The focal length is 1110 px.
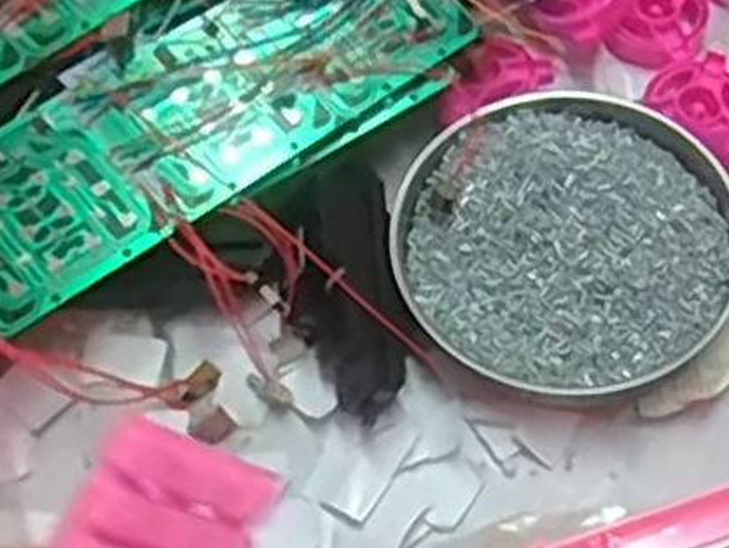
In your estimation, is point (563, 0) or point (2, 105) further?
point (563, 0)

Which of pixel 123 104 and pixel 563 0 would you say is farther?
pixel 563 0

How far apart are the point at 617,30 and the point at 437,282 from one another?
0.149 m

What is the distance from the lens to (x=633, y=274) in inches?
16.83

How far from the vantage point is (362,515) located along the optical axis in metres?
0.404

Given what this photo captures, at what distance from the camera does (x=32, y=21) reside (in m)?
0.445

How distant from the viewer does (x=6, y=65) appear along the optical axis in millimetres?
436

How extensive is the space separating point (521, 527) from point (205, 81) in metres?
0.205

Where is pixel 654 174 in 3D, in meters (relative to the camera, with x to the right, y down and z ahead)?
(0.118, -0.041, 0.447)

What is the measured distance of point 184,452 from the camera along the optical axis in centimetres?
29.0

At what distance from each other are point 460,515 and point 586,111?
179 mm

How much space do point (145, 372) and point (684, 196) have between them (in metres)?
0.220

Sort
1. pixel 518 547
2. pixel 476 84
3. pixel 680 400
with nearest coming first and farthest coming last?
pixel 518 547, pixel 680 400, pixel 476 84

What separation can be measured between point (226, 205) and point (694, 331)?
18.1 centimetres

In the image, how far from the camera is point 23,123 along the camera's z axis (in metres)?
0.430

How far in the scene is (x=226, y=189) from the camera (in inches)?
16.88

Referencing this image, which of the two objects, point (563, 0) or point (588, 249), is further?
point (563, 0)

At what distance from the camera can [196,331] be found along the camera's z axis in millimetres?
445

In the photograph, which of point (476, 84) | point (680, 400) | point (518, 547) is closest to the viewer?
point (518, 547)

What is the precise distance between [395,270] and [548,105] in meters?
0.101

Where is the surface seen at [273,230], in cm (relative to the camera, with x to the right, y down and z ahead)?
(-3.2, -1.6, 42.3)

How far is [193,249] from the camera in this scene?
409 millimetres

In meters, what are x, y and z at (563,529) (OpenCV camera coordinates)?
(0.068, 0.088, 0.378)
